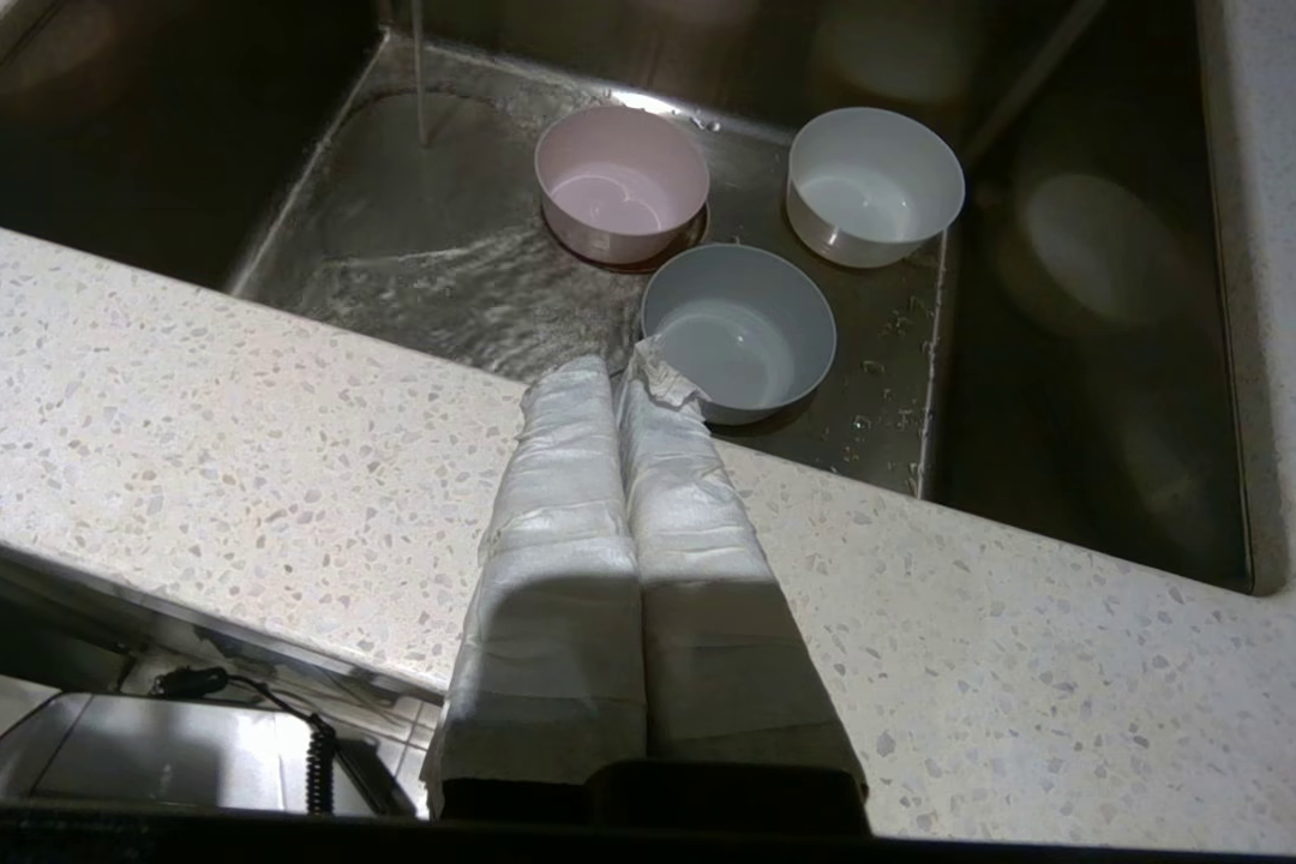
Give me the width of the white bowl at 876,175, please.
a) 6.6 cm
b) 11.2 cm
b) 11.2 cm
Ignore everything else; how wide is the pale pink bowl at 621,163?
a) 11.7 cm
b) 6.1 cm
a) 11.7 cm
